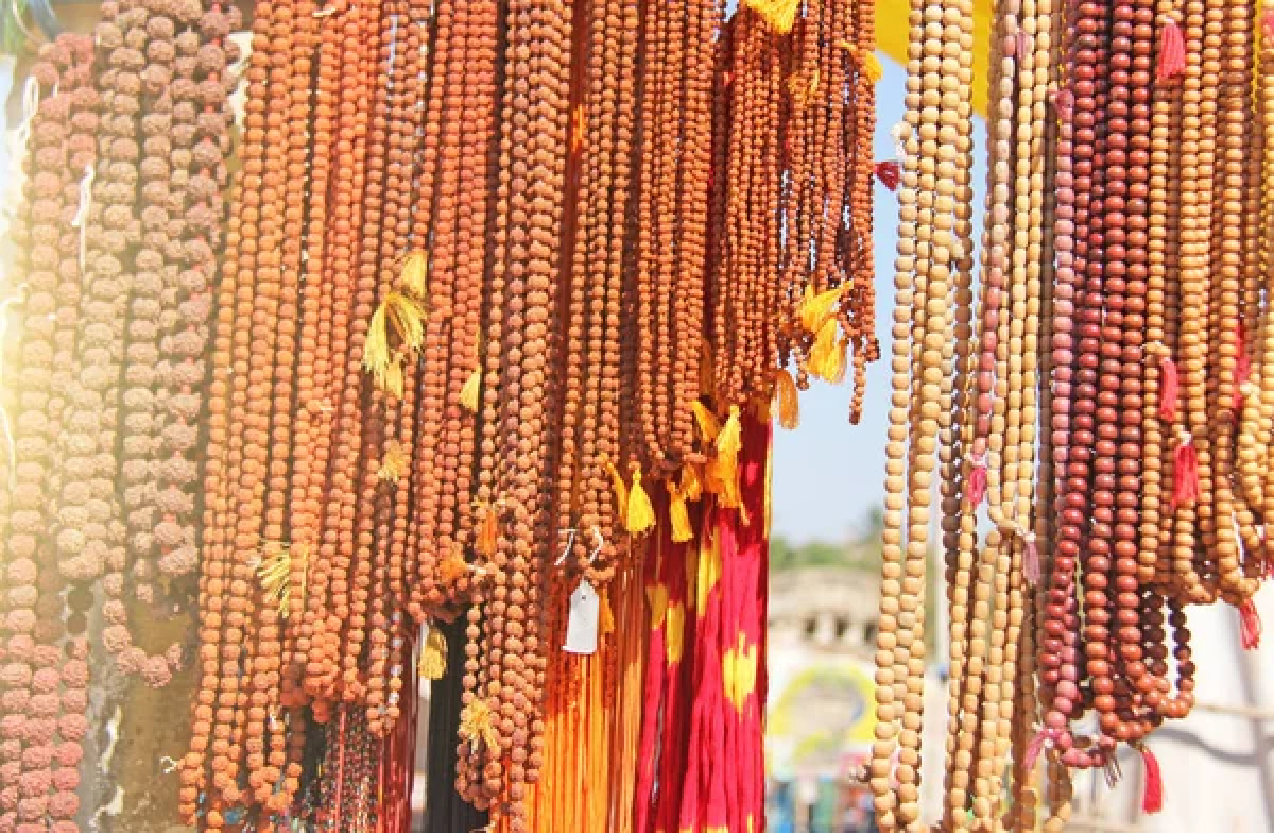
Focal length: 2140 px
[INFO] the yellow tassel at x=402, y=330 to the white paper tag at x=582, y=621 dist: 15.4cm
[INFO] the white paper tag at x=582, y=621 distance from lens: 96.6cm
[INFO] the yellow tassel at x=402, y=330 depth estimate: 96.1cm
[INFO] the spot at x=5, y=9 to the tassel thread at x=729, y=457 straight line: 38.9cm
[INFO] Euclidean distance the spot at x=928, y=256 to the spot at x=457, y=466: 22.8cm
